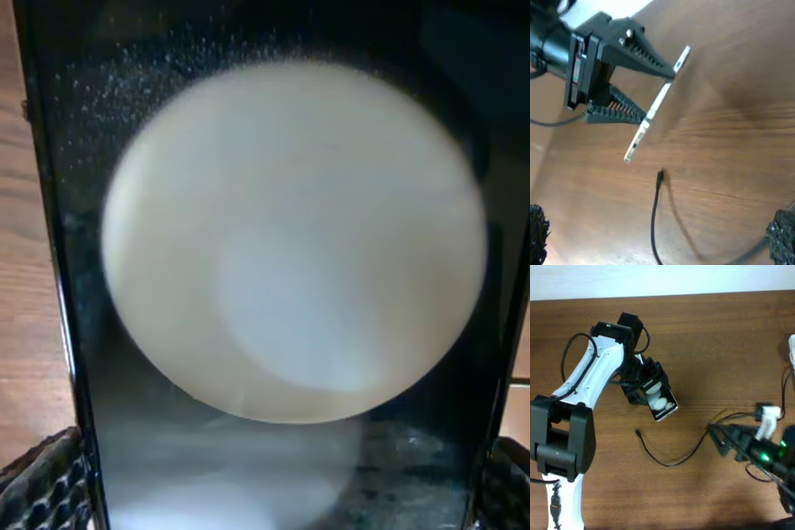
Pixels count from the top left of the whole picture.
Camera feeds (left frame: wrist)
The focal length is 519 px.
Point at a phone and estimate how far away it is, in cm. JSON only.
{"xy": [295, 245], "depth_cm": 7.6}
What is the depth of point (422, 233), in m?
0.075
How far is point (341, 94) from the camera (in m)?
0.068
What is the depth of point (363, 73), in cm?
6.7
